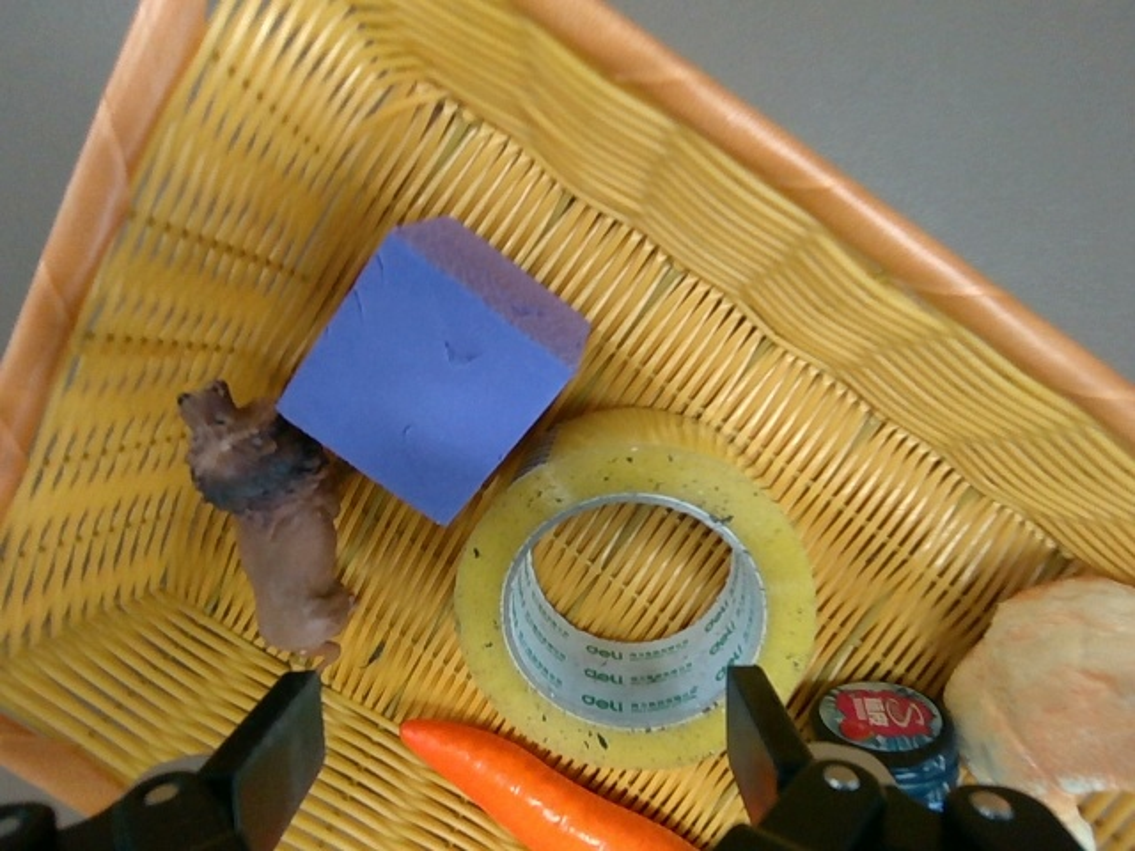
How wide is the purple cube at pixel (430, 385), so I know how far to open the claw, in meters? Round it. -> 0.06
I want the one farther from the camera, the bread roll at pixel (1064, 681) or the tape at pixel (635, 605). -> tape
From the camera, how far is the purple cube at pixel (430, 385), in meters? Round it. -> 0.18
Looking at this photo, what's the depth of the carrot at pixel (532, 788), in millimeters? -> 260
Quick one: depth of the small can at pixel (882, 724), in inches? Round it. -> 9
